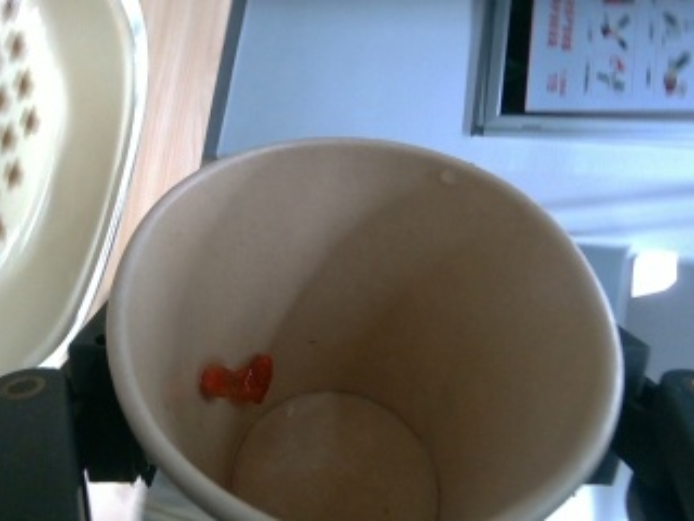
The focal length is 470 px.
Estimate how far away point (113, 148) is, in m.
0.160
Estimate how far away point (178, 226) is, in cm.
8.5
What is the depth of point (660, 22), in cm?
130.2
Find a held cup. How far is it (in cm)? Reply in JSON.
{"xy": [437, 270], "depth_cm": 10.7}
